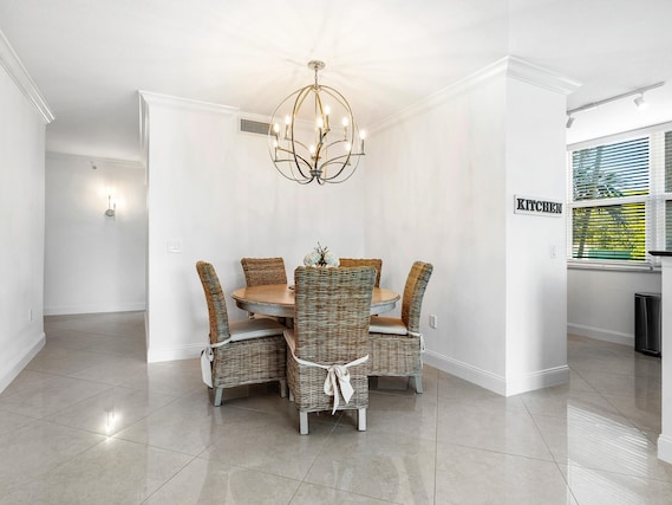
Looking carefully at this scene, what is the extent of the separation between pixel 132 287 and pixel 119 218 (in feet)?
3.93

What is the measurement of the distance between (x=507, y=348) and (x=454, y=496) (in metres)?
1.55

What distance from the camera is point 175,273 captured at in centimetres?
379

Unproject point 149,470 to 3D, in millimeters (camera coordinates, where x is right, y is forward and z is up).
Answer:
(-920, 1901, -1070)

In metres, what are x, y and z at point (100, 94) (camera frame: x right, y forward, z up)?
(-2.23, 3.64, 1.50)

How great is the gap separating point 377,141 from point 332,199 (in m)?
0.86

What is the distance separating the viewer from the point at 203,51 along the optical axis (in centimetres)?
283

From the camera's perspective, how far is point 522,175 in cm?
313

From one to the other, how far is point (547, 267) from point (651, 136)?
268 cm

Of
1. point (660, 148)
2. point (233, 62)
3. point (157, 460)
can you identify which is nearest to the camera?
point (157, 460)

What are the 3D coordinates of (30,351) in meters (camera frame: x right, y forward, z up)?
(-2.93, 3.65, -0.95)

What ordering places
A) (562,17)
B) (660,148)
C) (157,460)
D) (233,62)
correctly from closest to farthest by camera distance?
(157,460) < (562,17) < (233,62) < (660,148)

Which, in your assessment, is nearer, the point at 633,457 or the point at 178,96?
the point at 633,457

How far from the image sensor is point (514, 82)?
3.09 m

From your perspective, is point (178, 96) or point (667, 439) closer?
point (667, 439)

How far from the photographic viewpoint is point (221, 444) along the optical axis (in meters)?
2.18

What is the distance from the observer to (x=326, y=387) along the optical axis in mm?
2286

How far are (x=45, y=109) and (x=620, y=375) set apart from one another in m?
6.08

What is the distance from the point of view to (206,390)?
298 cm

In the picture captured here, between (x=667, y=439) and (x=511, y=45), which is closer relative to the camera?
(x=667, y=439)

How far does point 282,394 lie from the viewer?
2.90 m

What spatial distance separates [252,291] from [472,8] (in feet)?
8.05

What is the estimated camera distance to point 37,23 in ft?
8.10
